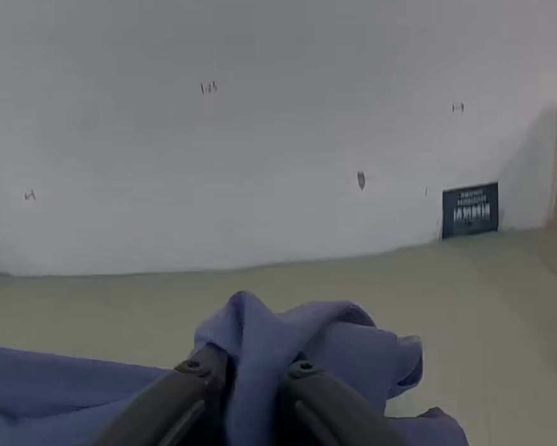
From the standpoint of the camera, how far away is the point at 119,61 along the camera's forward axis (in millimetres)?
742

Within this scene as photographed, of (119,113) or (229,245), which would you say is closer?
(119,113)

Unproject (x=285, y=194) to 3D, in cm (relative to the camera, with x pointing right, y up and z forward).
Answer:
(1.7, 7.3, 90.9)

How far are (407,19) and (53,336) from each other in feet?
3.832

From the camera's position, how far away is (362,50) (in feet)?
2.545

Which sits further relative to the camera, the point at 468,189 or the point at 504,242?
the point at 468,189

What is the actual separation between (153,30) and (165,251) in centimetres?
57.3

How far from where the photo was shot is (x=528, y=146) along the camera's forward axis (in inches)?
35.33

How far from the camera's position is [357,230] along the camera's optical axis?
3.160ft

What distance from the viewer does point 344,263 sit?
0.911 metres

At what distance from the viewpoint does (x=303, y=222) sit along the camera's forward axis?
94.2 centimetres

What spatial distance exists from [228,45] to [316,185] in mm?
404

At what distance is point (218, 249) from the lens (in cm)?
95.9

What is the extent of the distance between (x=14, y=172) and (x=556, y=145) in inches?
64.25

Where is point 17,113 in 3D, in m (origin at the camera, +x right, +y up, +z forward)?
(-0.700, 0.282, 0.764)

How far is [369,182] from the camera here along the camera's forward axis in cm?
91.2

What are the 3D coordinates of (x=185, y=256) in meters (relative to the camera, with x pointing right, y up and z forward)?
(-0.252, -0.093, 0.960)

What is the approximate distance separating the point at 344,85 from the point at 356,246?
43.1cm

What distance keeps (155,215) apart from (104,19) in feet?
1.691

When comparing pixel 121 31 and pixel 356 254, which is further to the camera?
pixel 356 254

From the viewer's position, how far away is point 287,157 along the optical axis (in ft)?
2.858
